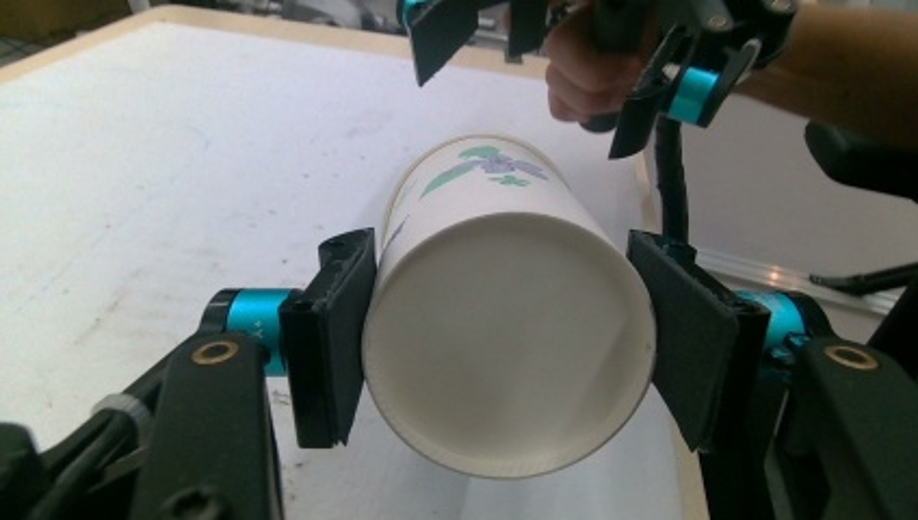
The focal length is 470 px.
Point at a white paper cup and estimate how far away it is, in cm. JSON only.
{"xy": [507, 330], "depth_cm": 8.4}
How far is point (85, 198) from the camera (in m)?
0.28
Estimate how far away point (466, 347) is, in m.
0.09
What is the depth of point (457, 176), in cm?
10.3
